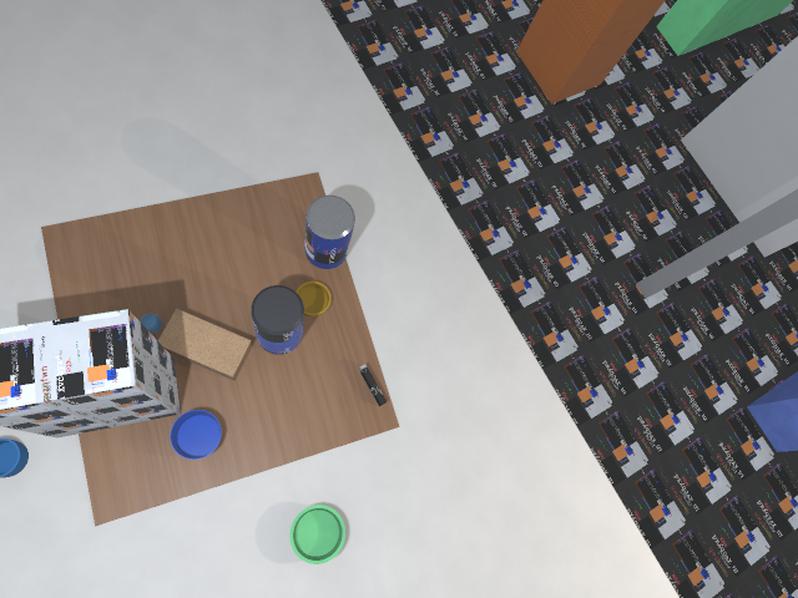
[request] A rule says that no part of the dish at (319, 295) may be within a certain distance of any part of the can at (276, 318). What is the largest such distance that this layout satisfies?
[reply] Roughly 0.9 centimeters.
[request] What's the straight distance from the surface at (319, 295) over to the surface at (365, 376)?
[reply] Roughly 14.3 centimeters.
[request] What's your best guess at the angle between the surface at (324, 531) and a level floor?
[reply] Roughly 0°.
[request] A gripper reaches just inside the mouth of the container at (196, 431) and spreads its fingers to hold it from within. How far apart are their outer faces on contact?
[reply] Roughly 6.2 centimeters.
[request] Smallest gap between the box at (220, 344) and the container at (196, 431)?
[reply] Roughly 5.3 centimeters.
